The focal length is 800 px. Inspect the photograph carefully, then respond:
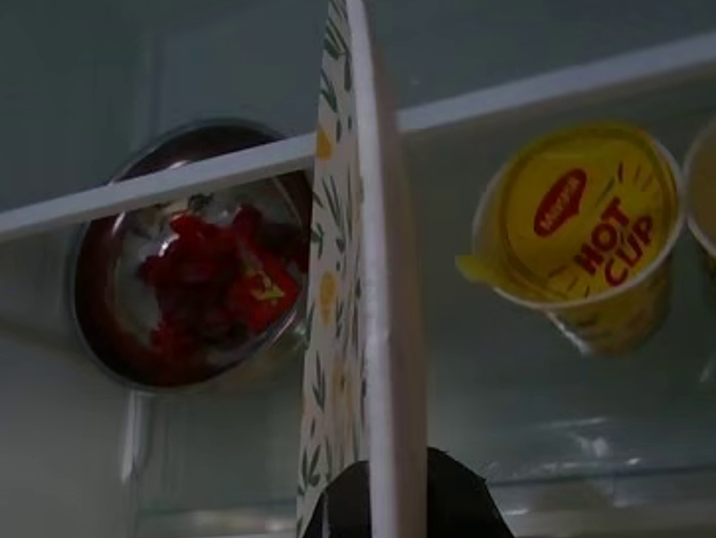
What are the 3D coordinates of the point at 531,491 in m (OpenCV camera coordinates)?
(0.092, 0.118, 0.417)

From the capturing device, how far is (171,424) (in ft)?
1.667

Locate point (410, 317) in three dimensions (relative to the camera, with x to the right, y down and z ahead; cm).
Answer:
(0.5, 0.5, 8.1)

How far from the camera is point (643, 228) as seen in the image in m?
0.340

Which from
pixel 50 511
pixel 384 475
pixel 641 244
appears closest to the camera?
pixel 384 475

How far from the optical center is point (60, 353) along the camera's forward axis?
46.5 centimetres

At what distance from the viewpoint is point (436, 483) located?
3.20 inches

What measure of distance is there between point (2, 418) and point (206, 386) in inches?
4.50

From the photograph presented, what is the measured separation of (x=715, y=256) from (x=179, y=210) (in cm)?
31.2

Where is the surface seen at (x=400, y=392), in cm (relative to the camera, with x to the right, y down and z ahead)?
(0.4, 1.2, 7.5)

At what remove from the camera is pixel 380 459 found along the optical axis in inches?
2.84

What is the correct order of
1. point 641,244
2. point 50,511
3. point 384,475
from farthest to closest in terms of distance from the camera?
point 50,511
point 641,244
point 384,475

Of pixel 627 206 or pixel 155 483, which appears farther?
pixel 155 483

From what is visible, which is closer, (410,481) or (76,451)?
(410,481)

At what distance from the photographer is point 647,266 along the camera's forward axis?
33.9 cm

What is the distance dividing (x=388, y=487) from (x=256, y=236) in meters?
0.426

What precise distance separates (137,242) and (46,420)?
0.122 metres

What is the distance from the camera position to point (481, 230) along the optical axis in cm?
35.7

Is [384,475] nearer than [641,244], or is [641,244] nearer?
[384,475]

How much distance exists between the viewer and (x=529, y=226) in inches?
14.50

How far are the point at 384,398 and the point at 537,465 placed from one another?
0.373 m

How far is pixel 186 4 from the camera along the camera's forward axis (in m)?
0.575

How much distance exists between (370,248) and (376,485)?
23mm
